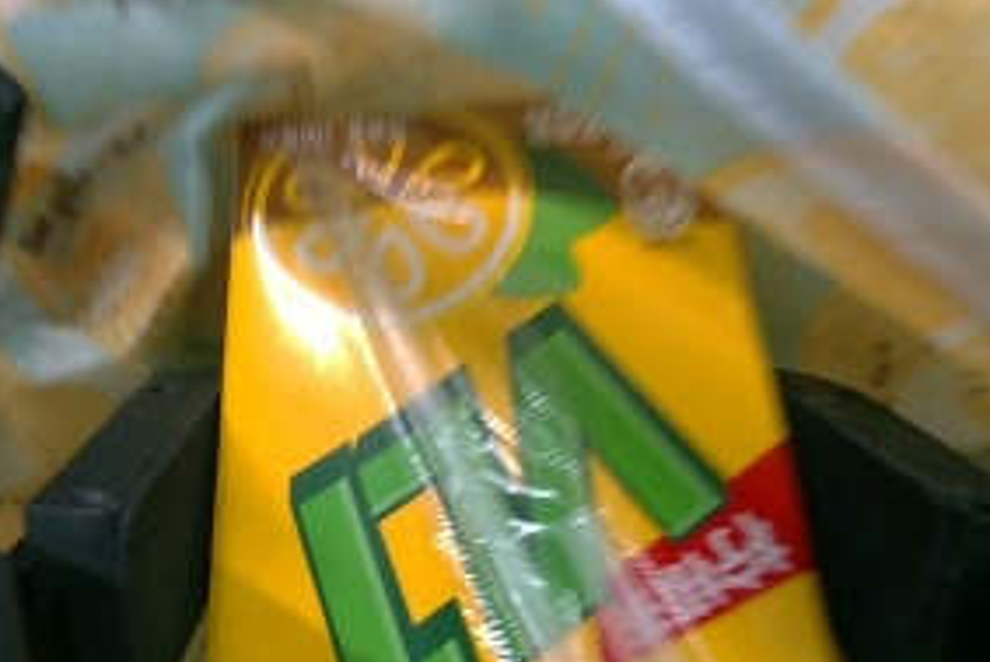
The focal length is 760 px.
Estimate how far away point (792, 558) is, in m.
0.072
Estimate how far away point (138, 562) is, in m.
0.065
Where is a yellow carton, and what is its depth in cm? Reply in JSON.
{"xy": [519, 597], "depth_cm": 8.1}
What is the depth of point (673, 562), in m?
0.082
